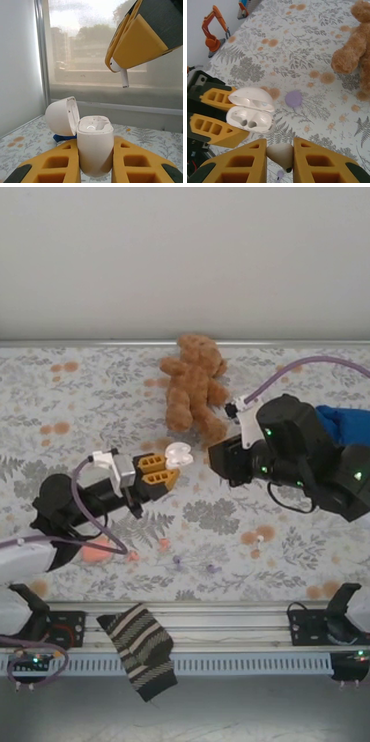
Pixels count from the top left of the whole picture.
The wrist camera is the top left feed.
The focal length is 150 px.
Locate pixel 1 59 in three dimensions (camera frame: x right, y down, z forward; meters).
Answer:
(-0.392, -0.139, 0.654)

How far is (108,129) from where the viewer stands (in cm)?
7.8

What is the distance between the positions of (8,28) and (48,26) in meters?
0.23

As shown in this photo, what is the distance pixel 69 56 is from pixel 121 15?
0.35m

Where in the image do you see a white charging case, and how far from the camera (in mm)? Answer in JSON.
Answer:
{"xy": [94, 146], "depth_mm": 74}

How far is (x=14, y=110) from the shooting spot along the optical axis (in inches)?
29.03

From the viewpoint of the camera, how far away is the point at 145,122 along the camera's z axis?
2.541 feet

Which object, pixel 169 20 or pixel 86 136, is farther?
pixel 169 20

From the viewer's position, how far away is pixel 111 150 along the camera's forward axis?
0.08 meters

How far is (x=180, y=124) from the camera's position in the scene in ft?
2.33

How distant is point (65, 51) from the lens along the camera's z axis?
851mm

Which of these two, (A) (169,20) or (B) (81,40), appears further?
(B) (81,40)

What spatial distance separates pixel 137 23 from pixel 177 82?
683 millimetres

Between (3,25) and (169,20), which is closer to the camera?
(169,20)

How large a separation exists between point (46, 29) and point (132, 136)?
0.73m

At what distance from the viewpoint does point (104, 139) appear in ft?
0.24

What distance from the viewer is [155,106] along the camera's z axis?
745mm

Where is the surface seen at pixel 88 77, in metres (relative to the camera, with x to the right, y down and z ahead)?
(-0.014, -0.078, 0.845)
